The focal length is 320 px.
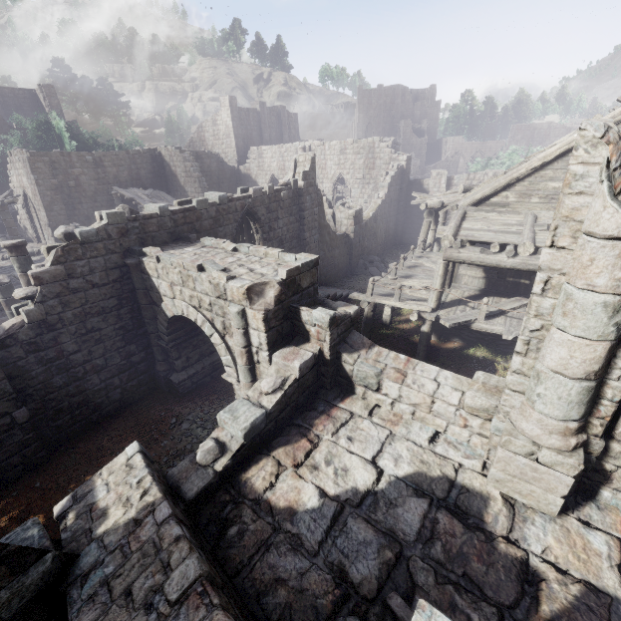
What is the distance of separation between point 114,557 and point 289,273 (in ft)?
17.8

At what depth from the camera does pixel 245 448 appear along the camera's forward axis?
6.12 meters

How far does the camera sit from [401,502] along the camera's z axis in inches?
208

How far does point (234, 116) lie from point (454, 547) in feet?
134

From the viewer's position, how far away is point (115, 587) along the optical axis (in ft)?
11.6

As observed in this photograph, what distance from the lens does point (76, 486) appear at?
7942mm

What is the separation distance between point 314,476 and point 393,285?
32.7 ft

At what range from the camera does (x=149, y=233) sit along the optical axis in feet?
32.8

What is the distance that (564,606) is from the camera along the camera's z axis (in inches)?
159

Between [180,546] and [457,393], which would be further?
[457,393]

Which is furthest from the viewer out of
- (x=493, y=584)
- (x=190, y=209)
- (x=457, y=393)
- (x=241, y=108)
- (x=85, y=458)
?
(x=241, y=108)

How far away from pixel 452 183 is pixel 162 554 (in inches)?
1206

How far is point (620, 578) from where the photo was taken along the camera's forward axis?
428cm

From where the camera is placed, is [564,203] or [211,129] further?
[211,129]

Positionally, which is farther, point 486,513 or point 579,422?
point 486,513

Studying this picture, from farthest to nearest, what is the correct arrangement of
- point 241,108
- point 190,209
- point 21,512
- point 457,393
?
point 241,108 → point 190,209 → point 21,512 → point 457,393

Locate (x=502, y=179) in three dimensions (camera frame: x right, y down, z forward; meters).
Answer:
(6.67, -4.53, 11.12)

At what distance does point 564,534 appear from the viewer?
477 cm

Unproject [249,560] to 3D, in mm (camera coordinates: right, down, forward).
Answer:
(-889, 3653, 4634)

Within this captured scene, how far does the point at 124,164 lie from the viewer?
1068 inches

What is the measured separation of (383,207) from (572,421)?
2352 cm

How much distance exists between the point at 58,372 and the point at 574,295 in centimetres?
1136

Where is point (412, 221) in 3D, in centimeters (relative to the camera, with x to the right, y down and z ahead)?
(945, -824, 2974)
